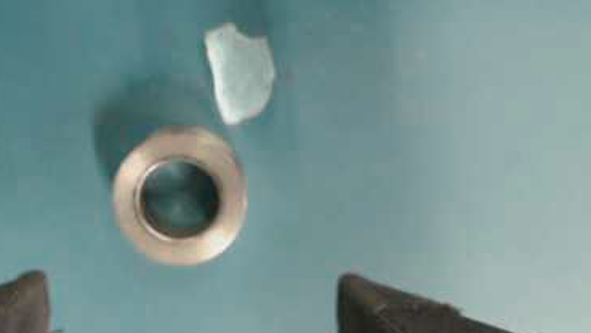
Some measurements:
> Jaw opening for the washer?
0.9 inches.
